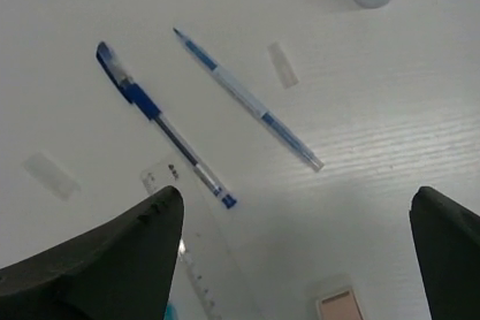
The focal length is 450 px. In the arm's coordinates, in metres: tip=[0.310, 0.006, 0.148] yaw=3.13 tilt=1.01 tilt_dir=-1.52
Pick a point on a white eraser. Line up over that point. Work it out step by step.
White eraser: pixel (284, 70)
Where the gripper would land: (322, 198)
Offset right in the picture: about -0.024 m
Offset up in the picture: about 0.089 m
Picture right, in the arm's axes = (cos(yaw), sin(yaw)) = (cos(3.13), sin(3.13)) = (-1.000, 0.012)
Picture up, in the arm's axes = (-sin(yaw), cos(yaw)) = (-0.012, -1.000)
Move = offset right * picture right + offset up * picture up = -0.024 * (-1.000, 0.012) + 0.089 * (-0.012, -1.000) = (0.023, -0.089) m
New position = tip + move = (0.310, 0.006) + (0.023, -0.089) = (0.333, -0.083) m
Length of the move = sqrt(0.023^2 + (-0.089)^2) = 0.092 m
Lined up already (within 0.02 m)? 0.092 >= 0.02, so no
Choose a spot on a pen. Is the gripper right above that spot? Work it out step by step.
Pen: pixel (220, 74)
Where the gripper would land: (322, 198)
Offset right in the picture: about -0.069 m
Offset up in the picture: about 0.087 m
Picture right, in the arm's axes = (cos(yaw), sin(yaw)) = (cos(3.13), sin(3.13)) = (-1.000, 0.012)
Picture up, in the arm's axes = (-sin(yaw), cos(yaw)) = (-0.012, -1.000)
Move = offset right * picture right + offset up * picture up = -0.069 * (-1.000, 0.012) + 0.087 * (-0.012, -1.000) = (0.068, -0.088) m
New position = tip + move = (0.310, 0.006) + (0.068, -0.088) = (0.378, -0.082) m
Length of the move = sqrt(0.068^2 + (-0.088)^2) = 0.111 m
Lined up (within 0.02 m)? 0.111 >= 0.02, so no
